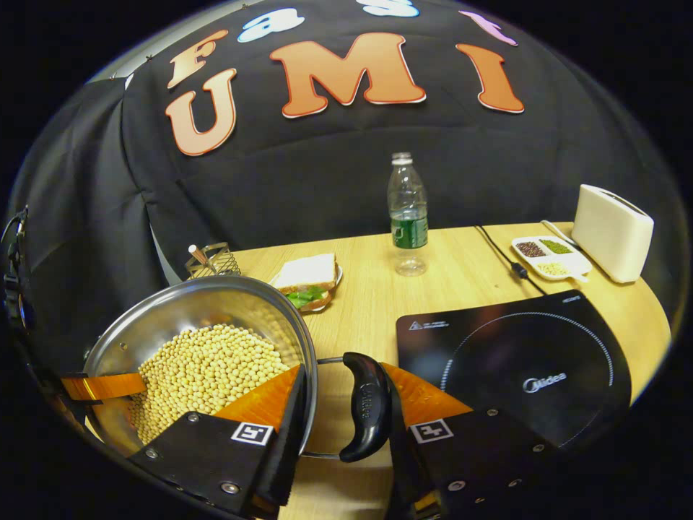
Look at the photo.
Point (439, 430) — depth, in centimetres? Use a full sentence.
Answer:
The z-distance from the camera to point (439, 430) is 5.8cm.
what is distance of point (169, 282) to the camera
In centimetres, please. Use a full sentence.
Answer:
The distance from the camera to point (169, 282) is 79.2cm.
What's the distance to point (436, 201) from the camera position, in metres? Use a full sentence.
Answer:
Along the camera's viewing axis, point (436, 201) is 0.599m out.
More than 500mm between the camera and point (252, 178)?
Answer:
Yes.
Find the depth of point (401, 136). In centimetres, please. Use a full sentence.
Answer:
The distance between the lens and point (401, 136) is 51.8cm.
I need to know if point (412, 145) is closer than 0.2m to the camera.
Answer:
No.
